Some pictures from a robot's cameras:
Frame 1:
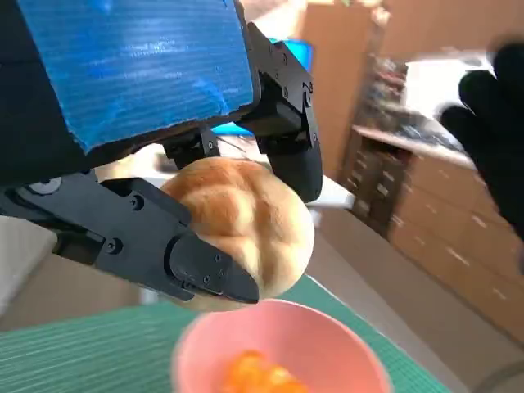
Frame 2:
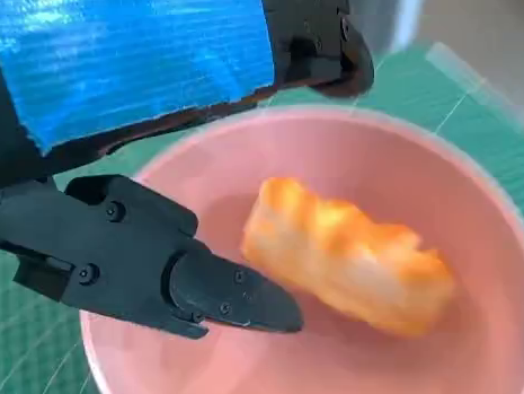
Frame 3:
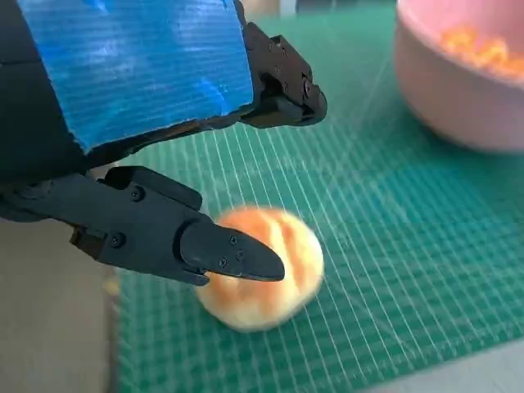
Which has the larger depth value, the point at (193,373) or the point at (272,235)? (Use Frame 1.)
It's the point at (193,373).
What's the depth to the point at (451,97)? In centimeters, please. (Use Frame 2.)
Maybe 45.1 centimetres.
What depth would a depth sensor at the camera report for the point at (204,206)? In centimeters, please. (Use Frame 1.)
13.6 centimetres.
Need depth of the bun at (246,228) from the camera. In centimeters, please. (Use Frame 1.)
14.0 centimetres.
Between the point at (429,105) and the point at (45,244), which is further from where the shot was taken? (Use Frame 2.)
The farther one is the point at (429,105).
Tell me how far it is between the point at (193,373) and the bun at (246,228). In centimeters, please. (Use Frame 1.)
My estimate is 23.8 centimetres.
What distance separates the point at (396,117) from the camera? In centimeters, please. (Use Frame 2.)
The point at (396,117) sits about 42.9 centimetres away.
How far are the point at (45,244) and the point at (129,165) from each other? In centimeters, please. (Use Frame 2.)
It's about 31.9 centimetres.
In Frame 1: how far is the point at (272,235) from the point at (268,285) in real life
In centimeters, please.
Straight line: 2.3 centimetres.
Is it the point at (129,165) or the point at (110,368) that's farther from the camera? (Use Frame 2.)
The point at (129,165) sits farther back.
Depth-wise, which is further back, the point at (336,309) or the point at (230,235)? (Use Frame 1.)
The point at (336,309) lies farther out.
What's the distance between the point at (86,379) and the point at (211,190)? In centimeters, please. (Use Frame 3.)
About 14.3 centimetres, straight-line.
